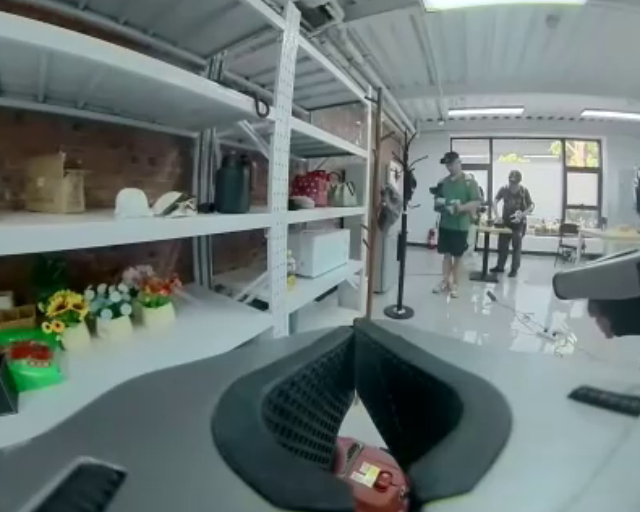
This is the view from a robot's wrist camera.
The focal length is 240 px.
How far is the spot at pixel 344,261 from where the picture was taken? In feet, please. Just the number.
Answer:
5.7
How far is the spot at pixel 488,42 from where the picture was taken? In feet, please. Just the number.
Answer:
5.3
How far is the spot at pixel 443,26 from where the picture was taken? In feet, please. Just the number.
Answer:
5.1
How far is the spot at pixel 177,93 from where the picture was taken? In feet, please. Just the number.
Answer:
1.9
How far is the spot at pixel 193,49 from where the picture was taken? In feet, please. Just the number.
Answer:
3.1
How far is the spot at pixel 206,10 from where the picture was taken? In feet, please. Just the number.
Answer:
2.1
